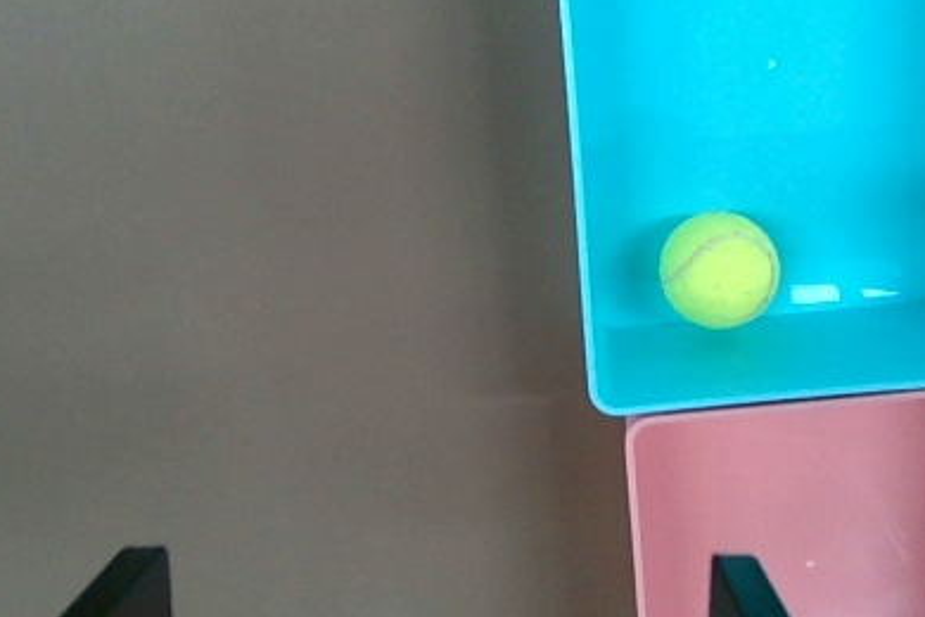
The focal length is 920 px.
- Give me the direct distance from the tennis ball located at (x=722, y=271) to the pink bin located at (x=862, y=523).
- 225 mm.
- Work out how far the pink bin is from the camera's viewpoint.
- 588 mm.
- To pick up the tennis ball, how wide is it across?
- 64 mm.
